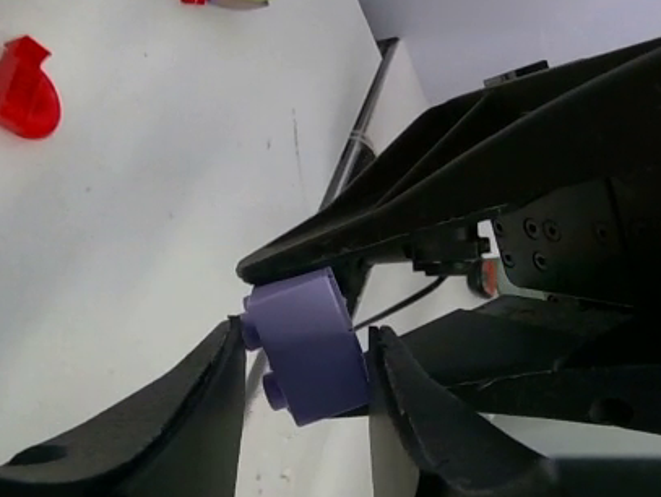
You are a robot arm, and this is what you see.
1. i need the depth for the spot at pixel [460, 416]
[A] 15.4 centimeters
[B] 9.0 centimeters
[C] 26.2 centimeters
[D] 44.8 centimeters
B
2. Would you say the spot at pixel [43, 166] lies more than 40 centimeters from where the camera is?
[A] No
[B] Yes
A
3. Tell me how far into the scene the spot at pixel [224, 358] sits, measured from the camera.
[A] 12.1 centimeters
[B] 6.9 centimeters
A
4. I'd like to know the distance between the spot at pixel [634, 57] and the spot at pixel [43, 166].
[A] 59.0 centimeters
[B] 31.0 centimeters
B
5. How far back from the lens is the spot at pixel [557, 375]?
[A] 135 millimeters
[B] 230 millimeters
A
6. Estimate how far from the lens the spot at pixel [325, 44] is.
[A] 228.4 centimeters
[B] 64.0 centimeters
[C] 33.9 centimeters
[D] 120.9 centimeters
B
